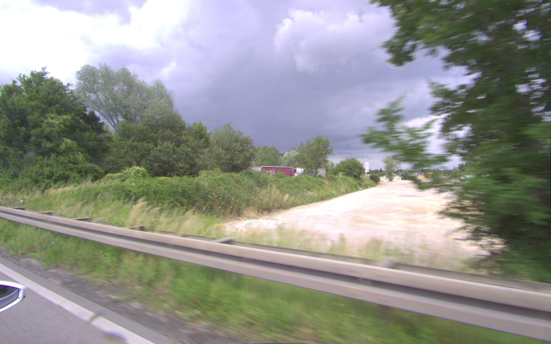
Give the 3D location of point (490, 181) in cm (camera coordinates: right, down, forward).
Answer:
(279, 5, 365)

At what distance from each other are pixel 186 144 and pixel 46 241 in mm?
27118

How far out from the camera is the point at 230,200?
2277 centimetres

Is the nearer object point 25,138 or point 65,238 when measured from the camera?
point 65,238

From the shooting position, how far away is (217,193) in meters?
22.0

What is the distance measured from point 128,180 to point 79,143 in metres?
12.6

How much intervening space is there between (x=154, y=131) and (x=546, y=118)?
32.1 m

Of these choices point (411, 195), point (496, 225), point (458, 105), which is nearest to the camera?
point (496, 225)

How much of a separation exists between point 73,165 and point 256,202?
1539 cm

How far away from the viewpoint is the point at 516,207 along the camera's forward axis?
10.7 feet

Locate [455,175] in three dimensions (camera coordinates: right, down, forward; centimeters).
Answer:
(273, -3, 430)

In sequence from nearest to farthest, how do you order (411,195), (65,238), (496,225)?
(496,225) < (65,238) < (411,195)

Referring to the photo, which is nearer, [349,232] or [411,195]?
[349,232]

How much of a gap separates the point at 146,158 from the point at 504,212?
29.5 metres

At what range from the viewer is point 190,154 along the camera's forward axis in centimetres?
3099

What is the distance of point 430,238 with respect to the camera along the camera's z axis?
1484cm

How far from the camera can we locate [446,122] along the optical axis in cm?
640

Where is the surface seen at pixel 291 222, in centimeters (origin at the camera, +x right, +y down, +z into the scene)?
(116, 328, 2145)

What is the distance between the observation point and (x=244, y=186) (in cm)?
2791

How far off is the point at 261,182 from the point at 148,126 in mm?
14414

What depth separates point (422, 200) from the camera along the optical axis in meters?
36.5

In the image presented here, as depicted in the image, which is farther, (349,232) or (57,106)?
(57,106)

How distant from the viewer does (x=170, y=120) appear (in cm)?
3135
